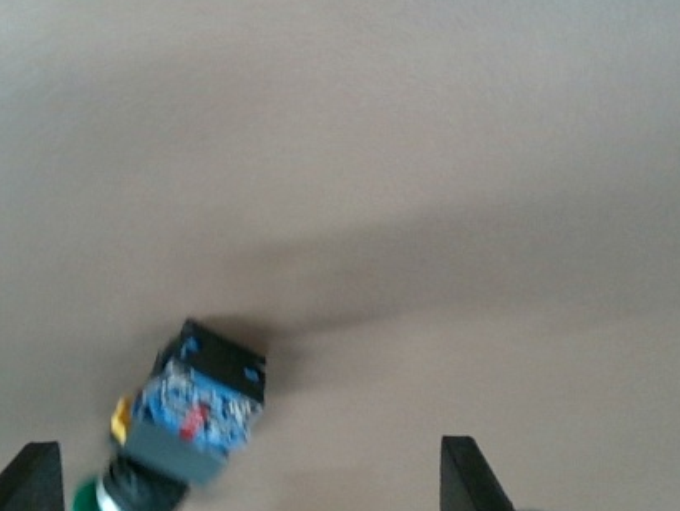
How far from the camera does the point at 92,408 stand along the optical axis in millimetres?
235

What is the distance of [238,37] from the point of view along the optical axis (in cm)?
18.8

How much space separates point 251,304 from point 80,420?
81 millimetres

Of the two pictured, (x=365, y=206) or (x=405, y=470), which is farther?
(x=405, y=470)

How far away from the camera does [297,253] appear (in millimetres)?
217

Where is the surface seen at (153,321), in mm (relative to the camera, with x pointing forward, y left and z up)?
(223, 66, -23)

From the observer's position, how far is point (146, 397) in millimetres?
203

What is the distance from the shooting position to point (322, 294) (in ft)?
0.73

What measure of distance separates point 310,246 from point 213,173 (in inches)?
1.60

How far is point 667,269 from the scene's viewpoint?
0.23 m

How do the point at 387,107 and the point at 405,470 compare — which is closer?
the point at 387,107

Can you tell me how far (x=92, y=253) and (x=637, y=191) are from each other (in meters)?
0.18

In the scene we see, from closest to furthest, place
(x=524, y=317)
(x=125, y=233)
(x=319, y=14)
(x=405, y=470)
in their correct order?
(x=319, y=14) < (x=125, y=233) < (x=524, y=317) < (x=405, y=470)

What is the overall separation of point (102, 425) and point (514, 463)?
6.18 inches

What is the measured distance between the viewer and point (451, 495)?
0.471ft

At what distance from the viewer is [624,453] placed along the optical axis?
0.26 m

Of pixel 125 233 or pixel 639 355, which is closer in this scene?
pixel 125 233

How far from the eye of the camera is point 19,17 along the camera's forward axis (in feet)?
0.59

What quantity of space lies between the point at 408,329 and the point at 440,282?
0.067ft

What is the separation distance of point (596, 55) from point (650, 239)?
6.6cm

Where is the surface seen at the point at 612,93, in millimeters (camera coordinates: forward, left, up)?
(203, -85, 51)

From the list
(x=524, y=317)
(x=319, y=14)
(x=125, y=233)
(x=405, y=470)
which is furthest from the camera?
(x=405, y=470)

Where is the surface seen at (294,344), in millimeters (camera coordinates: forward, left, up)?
(230, 16, -31)
